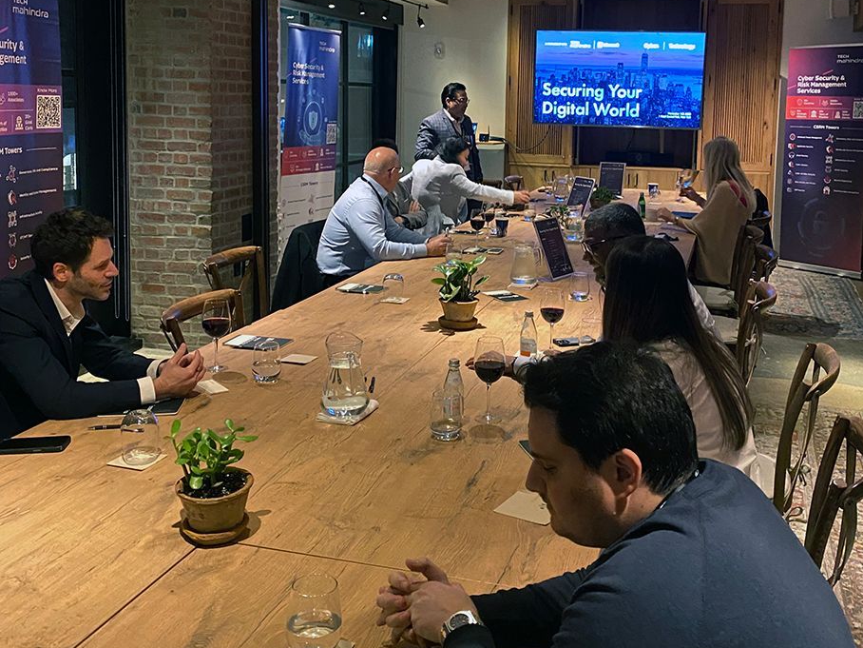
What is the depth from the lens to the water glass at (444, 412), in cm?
239.8
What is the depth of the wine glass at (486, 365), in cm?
246.1
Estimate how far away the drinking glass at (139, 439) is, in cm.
221.5
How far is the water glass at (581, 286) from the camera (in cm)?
427.7
